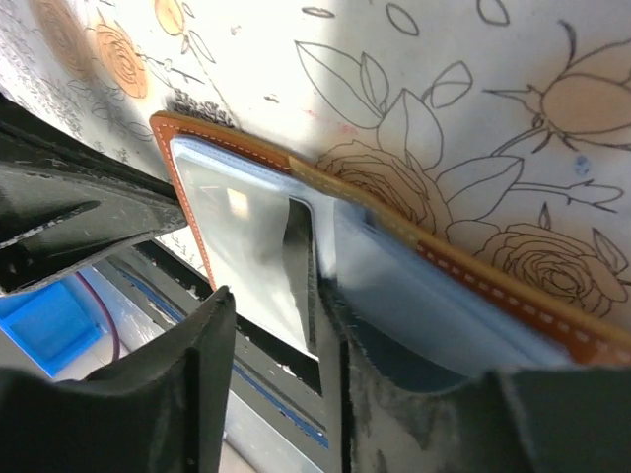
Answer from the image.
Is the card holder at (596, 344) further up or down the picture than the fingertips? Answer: The card holder at (596, 344) is further down in the picture.
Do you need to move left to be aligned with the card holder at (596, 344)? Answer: no
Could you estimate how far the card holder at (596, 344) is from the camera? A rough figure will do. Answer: Somewhere near 3 inches.
